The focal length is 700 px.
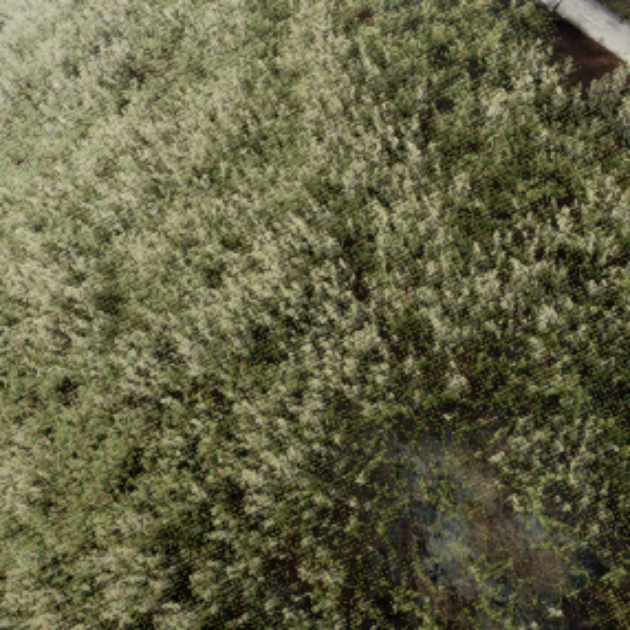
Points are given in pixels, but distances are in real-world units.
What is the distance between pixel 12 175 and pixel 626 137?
4019 millimetres

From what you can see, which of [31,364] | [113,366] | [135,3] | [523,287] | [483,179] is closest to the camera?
[523,287]

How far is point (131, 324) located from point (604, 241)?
257 cm

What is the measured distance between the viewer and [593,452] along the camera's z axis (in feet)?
10.2

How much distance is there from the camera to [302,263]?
385cm

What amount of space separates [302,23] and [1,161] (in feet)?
8.20

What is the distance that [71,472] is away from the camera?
158 inches

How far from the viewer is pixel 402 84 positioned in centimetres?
401

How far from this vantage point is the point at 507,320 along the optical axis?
3.35m

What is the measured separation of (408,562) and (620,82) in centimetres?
275

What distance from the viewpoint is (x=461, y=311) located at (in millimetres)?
3405

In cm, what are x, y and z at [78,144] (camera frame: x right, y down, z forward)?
(-163, -121, 492)

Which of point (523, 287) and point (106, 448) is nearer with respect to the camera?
point (523, 287)

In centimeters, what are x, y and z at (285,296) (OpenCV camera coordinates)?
(-14, -12, 364)

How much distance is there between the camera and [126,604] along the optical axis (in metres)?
3.53

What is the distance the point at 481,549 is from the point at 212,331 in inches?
66.5

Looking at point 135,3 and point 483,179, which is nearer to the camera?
point 483,179

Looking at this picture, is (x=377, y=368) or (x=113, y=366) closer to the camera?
(x=377, y=368)

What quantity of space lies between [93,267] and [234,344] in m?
1.26

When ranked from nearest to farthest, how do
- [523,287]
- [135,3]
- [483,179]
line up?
[523,287], [483,179], [135,3]

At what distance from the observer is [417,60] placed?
4.12m

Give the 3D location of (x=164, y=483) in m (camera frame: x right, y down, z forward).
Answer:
(-0.69, 0.74, 3.60)

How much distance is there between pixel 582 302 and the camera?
10.6 feet
